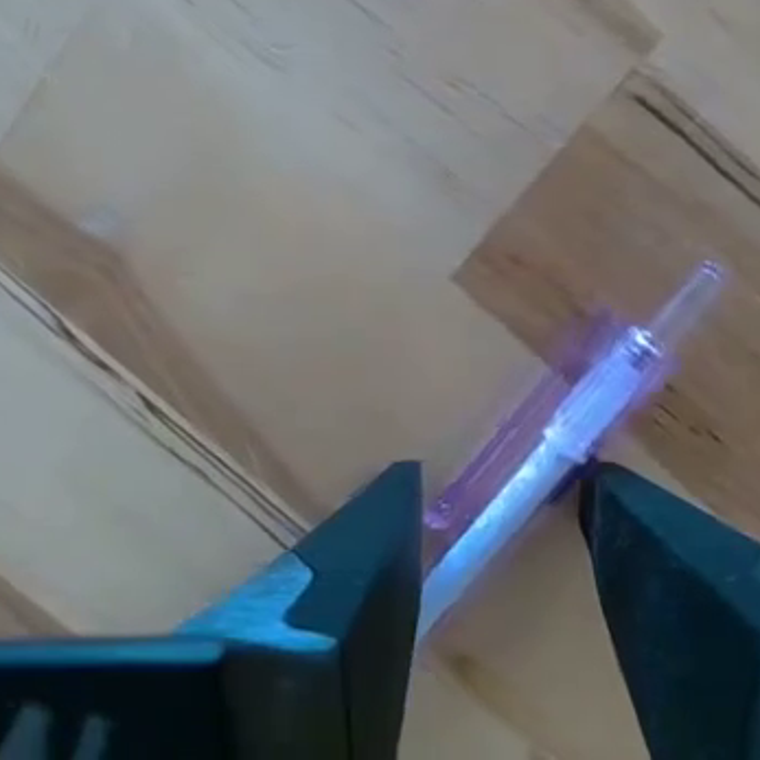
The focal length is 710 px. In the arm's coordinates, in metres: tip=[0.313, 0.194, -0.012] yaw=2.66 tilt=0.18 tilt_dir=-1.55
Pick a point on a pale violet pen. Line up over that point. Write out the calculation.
Pale violet pen: at (550, 434)
Spot straight below the gripper: (518, 487)
Offset right in the picture ~ 0.004 m
Offset up in the picture ~ 0.011 m
Picture right, in the arm's axes = (cos(yaw), sin(yaw)) = (cos(2.66), sin(2.66)) = (-0.886, 0.463)
Picture up, in the arm's axes = (-sin(yaw), cos(yaw)) = (-0.463, -0.886)
Move = offset right * picture right + offset up * picture up = 0.004 * (-0.886, 0.463) + 0.011 * (-0.463, -0.886) = (-0.009, -0.008) m
Target = tip + move = (0.313, 0.194) + (-0.009, -0.008) = (0.304, 0.186) m
Distance to move = sqrt((-0.009)**2 + (-0.008)**2) = 0.012 m
Lined up already (within 0.02 m)? 0.012 < 0.02, so yes
